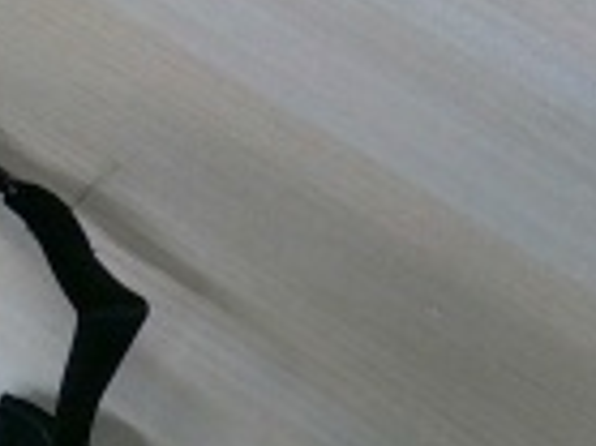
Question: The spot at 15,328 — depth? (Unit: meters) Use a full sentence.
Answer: The spot at 15,328 lies at roughly 0.185m from the camera.

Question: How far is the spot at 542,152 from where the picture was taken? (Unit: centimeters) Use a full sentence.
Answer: The camera is separated from the spot at 542,152 by 18.1cm.

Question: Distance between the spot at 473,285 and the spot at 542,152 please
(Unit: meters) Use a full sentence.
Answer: In the real scene, the spot at 473,285 and the spot at 542,152 are separated by 0.029m, point to point.

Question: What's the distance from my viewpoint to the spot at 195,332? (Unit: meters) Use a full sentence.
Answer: The distance from the camera to the spot at 195,332 is 0.181m.

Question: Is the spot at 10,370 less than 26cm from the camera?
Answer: Yes.

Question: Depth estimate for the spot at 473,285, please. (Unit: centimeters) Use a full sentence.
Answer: The camera is separated from the spot at 473,285 by 17.8cm.

